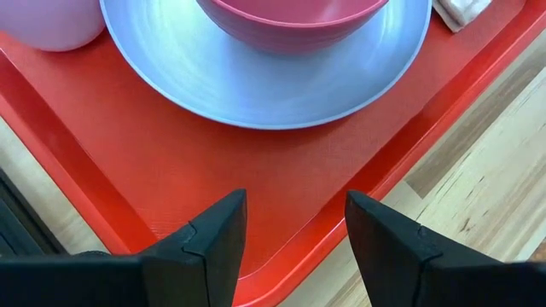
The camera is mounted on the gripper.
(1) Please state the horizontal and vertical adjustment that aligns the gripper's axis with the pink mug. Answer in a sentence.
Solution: Move the gripper 15.6 cm to the left and 7.5 cm up.
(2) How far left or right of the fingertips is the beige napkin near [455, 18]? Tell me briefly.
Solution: It comes to 14.7 cm to the right.
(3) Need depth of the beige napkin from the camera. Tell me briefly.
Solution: The camera is 23.8 cm from the beige napkin.
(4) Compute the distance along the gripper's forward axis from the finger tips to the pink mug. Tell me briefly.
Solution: Roughly 10.3 cm.
